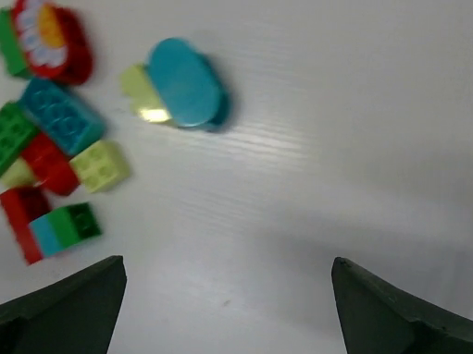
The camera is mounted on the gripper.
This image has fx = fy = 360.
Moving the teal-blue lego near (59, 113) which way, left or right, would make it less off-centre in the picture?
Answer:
right
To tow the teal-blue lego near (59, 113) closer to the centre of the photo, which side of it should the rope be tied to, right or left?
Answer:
right
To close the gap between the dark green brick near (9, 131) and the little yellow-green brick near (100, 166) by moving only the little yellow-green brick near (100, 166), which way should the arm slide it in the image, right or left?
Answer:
left
